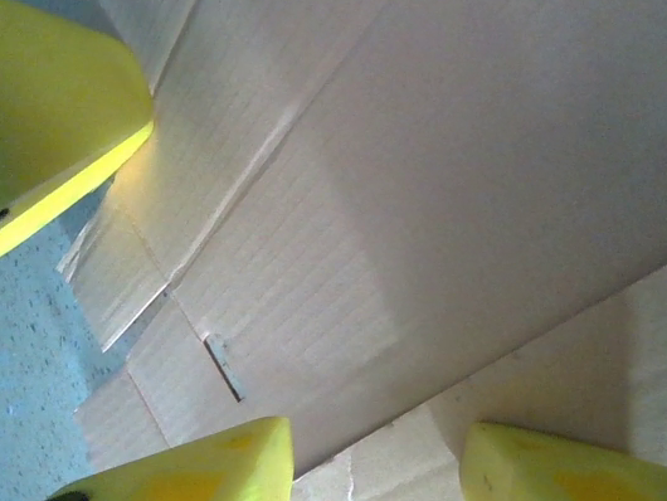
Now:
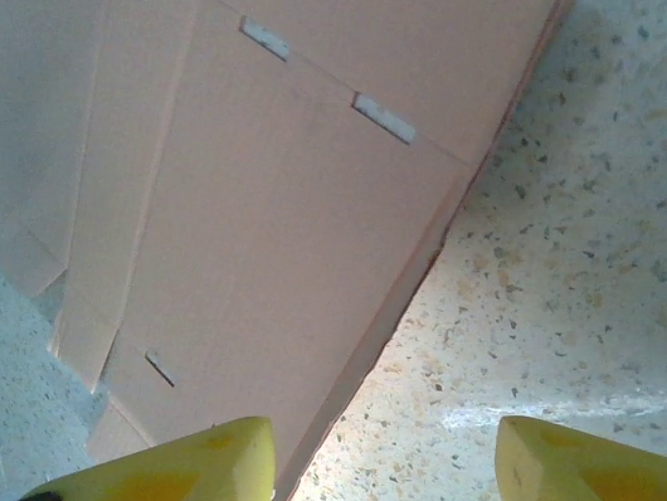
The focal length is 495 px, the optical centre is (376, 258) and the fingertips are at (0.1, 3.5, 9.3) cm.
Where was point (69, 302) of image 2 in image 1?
[108, 217]
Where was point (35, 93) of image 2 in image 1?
out of view
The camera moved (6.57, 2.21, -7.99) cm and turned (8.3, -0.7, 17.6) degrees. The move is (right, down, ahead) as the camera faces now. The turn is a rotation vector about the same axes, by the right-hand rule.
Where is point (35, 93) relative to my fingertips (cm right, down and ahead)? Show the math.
Match in image 1: out of view, so can't triangulate
Estimated depth ≈ 20.9 cm
Right of the camera ≈ -14.6 cm
Down from the camera ≈ -7.0 cm
Offset = (right, down, depth) - fingertips = (-14.6, -7.0, 20.9) - (0.1, 3.5, 9.3) = (-14.7, -10.5, 11.6) cm
If I closed now, would that point be between the fingertips? no
